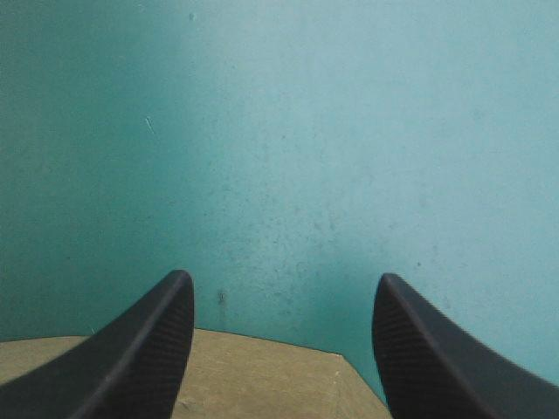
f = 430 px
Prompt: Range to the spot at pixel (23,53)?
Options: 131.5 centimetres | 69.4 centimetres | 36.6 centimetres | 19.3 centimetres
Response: 36.6 centimetres

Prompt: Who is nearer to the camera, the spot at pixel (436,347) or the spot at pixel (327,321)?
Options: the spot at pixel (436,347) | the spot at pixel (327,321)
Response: the spot at pixel (436,347)

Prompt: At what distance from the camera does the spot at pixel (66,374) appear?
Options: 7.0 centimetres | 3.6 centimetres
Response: 7.0 centimetres

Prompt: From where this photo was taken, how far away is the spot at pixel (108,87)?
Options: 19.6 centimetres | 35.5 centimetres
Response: 35.5 centimetres

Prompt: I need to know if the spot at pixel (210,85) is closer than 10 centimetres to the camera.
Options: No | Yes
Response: No

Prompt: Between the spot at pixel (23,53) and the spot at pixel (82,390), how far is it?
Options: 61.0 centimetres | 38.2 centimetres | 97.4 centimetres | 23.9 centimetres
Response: 38.2 centimetres

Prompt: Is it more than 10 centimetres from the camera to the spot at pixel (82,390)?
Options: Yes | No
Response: No

